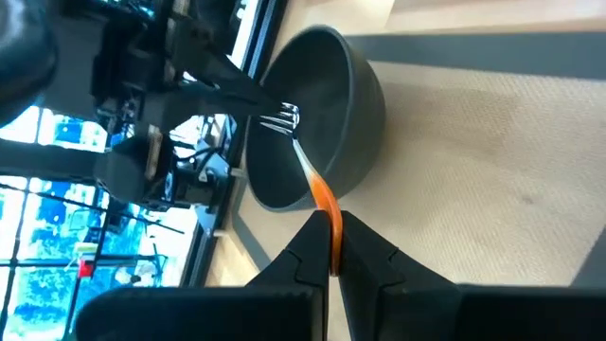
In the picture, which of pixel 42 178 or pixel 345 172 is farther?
pixel 42 178

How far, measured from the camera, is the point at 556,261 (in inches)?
6.10

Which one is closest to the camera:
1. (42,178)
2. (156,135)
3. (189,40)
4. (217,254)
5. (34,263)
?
(189,40)

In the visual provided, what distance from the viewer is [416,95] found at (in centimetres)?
24.2

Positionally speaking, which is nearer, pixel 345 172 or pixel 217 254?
pixel 345 172

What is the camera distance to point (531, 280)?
6.38 inches

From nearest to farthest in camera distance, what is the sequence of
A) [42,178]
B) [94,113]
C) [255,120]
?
[94,113]
[255,120]
[42,178]

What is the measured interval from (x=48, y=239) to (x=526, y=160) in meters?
4.936

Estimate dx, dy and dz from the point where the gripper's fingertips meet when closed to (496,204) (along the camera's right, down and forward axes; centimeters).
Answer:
(10.5, -0.1, 7.3)

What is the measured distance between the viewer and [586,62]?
6.24 inches

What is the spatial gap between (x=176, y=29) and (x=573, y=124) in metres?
0.224

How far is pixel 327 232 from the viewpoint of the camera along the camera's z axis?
3.39 inches

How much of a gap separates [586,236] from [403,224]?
10.5 cm

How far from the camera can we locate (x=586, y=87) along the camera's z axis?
0.515ft

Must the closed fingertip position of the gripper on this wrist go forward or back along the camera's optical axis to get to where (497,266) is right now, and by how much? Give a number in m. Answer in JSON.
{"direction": "forward", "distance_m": 0.067}

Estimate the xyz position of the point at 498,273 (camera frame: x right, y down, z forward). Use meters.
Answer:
(0.112, 0.058, 0.175)

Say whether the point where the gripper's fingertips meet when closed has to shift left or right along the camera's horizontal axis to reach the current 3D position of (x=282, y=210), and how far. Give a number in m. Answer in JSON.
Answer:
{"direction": "left", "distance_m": 0.027}

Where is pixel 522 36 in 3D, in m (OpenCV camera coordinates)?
(0.133, -0.084, 0.186)

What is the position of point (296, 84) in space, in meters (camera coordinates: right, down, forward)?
(-0.008, -0.087, 0.300)

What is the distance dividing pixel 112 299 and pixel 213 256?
52.9 centimetres

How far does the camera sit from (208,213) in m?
0.519

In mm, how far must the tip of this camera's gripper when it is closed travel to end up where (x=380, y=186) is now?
157

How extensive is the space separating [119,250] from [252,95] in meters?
4.549

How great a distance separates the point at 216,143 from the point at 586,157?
0.473 metres

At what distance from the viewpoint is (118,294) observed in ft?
0.115

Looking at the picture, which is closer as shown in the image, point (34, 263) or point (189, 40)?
point (189, 40)

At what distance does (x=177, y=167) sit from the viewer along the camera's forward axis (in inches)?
19.05
